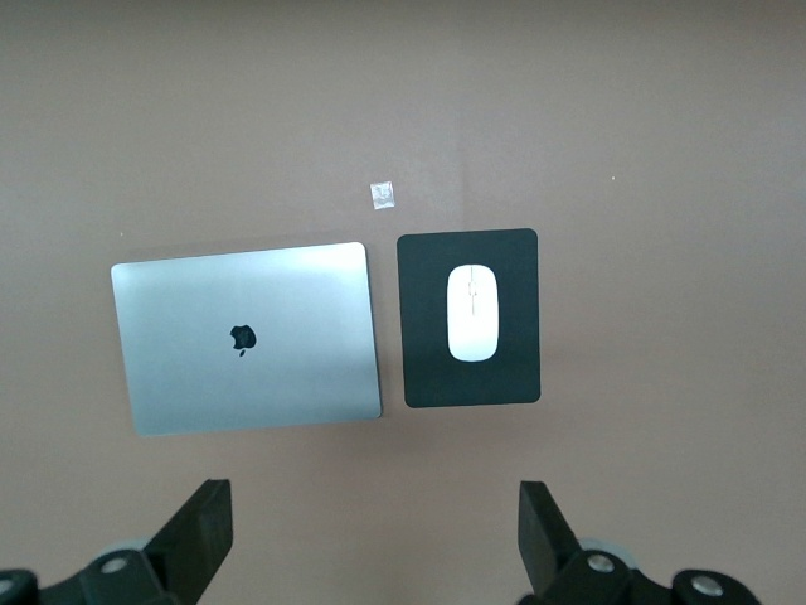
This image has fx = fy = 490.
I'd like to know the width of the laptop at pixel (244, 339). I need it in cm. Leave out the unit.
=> 20.9
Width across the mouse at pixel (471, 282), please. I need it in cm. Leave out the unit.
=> 5.9
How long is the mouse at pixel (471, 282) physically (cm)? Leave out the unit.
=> 11.3
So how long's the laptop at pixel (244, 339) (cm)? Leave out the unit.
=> 30.4
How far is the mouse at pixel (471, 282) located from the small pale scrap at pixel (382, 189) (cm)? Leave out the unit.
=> 14.9
